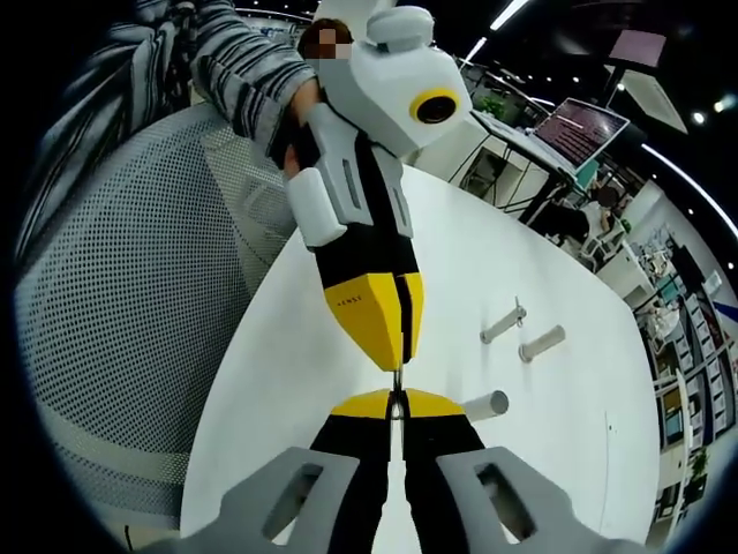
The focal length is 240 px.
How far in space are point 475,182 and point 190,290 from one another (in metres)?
2.649

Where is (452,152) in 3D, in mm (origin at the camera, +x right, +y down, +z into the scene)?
(544, -1022, 1688)

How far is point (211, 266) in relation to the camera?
0.193 m

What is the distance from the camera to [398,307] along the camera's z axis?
109 mm

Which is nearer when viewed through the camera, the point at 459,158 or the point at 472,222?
the point at 472,222

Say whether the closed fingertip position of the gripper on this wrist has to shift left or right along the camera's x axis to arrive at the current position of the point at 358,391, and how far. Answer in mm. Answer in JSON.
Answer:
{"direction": "left", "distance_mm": 25}

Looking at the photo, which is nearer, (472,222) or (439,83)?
(439,83)

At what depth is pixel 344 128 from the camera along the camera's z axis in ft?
0.344

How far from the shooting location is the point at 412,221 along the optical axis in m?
0.358

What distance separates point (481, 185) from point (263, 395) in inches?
104.90

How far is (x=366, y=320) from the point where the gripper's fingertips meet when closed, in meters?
0.052

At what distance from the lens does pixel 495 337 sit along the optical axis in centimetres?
25.5

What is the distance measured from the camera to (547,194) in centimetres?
62.8

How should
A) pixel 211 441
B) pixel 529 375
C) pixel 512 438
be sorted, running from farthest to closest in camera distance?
pixel 529 375 → pixel 512 438 → pixel 211 441

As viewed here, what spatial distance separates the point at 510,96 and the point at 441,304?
5833 mm

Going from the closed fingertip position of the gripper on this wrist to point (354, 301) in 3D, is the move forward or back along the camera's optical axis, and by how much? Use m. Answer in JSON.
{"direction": "back", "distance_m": 0.025}

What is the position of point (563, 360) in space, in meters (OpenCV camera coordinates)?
(0.281, 0.123, 0.293)

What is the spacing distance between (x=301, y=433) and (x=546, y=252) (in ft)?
1.941

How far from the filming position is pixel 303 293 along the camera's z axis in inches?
8.91

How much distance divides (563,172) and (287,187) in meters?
0.577

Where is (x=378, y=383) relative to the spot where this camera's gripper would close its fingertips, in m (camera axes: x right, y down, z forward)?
(-0.008, 0.026, 0.072)

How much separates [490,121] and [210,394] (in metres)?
0.700

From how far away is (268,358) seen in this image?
17.8 cm

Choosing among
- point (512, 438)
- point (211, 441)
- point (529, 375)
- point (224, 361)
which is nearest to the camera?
point (211, 441)

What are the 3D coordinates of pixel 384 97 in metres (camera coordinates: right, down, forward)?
(0.000, -0.088, 0.092)

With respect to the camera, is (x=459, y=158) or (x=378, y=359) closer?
(x=378, y=359)

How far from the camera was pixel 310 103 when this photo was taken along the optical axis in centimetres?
9.7
